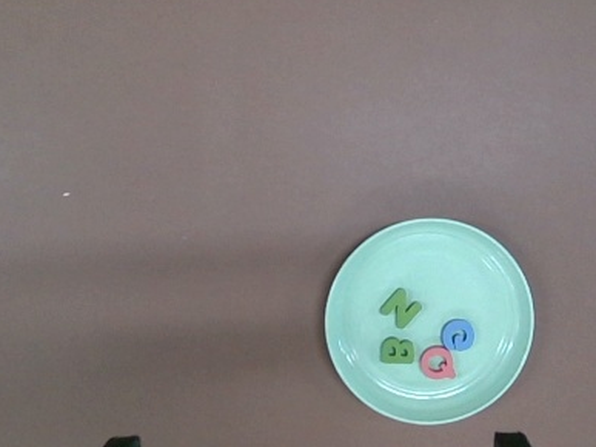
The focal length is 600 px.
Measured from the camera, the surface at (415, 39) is 55 cm away.
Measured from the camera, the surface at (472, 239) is 55 cm away.
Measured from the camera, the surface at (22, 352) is 61 cm away.
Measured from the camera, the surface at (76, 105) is 59 cm away.
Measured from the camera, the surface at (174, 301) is 59 cm away.
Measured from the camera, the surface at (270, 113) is 57 cm away.
